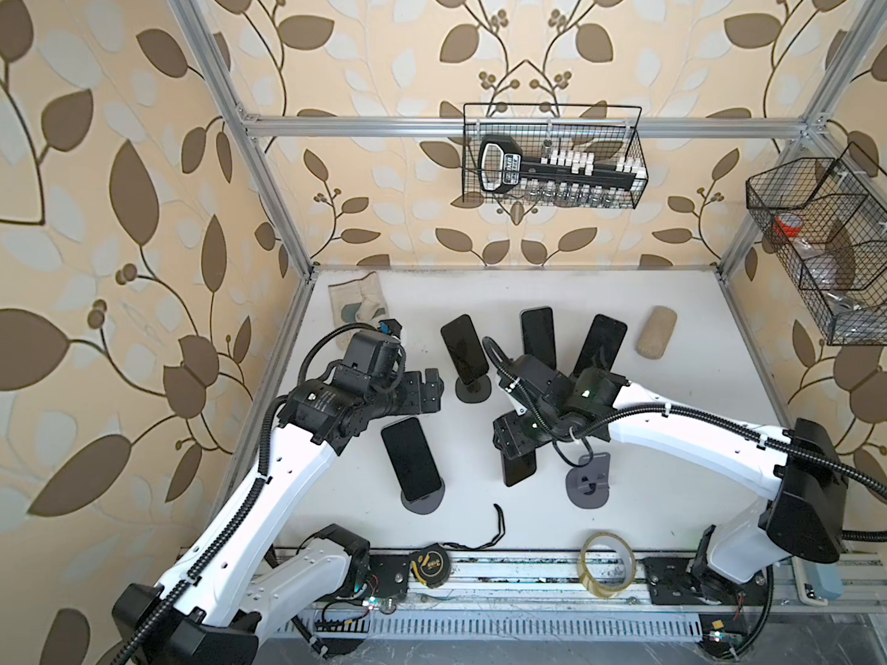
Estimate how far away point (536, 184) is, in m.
0.89
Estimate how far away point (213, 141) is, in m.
0.88
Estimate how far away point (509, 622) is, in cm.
72.0
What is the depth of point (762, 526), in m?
0.49
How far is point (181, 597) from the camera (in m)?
0.39
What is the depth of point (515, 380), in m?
0.59
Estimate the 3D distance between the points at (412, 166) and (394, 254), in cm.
29.2
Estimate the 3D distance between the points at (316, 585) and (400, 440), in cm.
24.7
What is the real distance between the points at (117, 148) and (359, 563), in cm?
71.4
